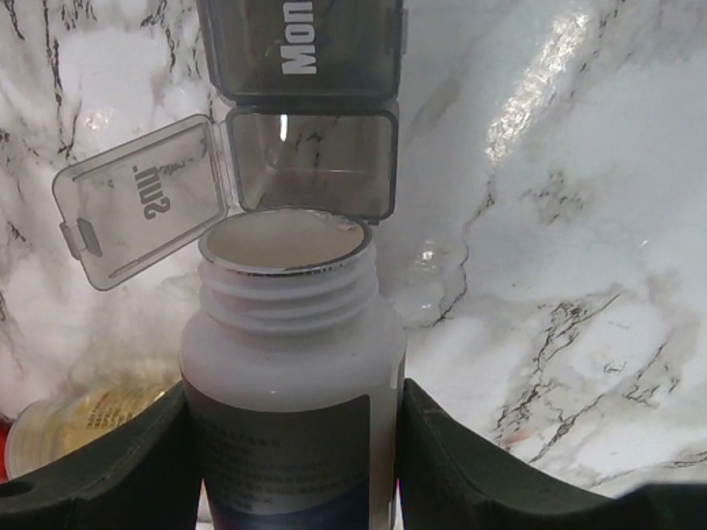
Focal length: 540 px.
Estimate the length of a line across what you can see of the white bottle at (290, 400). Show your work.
Physical span: about 4.4 cm
Opposite edges: (187, 394), (396, 407)
Apparent span = sqrt((396 - 187)^2 + (407 - 394)^2) = 209 px
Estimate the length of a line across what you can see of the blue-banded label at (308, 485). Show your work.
Physical span: about 3.8 cm
Opposite edges: (206, 485), (368, 485)
Apparent span = 368 - 206 = 162 px
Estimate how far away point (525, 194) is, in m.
0.14
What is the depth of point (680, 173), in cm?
13.3
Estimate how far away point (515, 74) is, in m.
0.12
